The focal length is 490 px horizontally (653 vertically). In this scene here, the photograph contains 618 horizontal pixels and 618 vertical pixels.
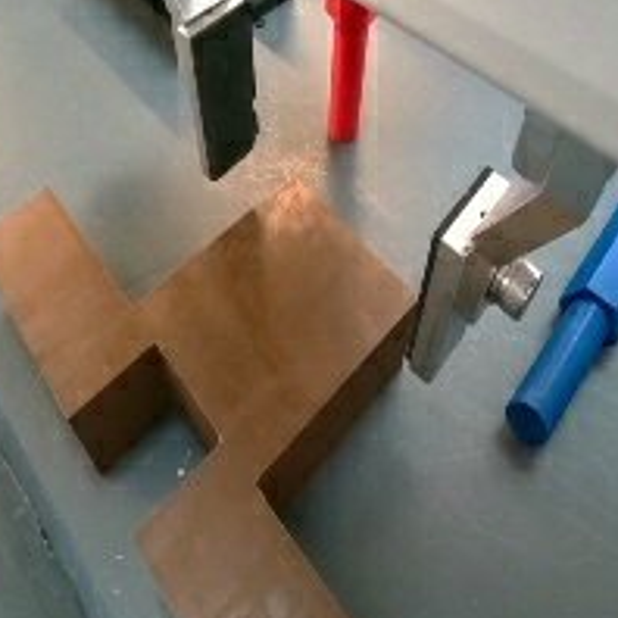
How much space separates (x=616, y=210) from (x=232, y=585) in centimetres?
19.0

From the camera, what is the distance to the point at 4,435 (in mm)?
166

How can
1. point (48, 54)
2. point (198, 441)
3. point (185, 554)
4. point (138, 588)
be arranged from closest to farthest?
point (185, 554) → point (138, 588) → point (198, 441) → point (48, 54)

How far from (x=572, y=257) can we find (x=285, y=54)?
16.8 cm

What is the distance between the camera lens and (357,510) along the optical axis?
15.7 centimetres

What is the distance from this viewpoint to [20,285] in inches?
6.23

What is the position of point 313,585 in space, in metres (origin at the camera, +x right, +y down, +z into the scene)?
(0.001, 0.051, 0.117)

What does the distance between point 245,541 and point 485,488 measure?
85mm

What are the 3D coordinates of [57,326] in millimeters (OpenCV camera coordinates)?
(-79, 4, 151)

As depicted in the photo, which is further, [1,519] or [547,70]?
[1,519]

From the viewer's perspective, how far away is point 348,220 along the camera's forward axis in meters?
0.217

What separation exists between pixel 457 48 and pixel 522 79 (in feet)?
0.034

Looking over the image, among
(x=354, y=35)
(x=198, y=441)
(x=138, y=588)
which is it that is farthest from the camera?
(x=354, y=35)

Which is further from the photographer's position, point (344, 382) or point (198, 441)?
point (198, 441)

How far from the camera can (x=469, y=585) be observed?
14.7cm

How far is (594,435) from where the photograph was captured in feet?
0.561

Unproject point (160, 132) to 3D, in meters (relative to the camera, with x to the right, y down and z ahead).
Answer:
(-0.074, -0.066, 0.243)

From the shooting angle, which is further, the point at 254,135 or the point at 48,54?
the point at 48,54

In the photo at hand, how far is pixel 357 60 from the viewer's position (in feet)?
0.708

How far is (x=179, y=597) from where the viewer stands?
0.114 m

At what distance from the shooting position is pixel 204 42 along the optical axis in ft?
0.489

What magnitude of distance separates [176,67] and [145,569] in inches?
8.00

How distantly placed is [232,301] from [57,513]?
0.254 feet
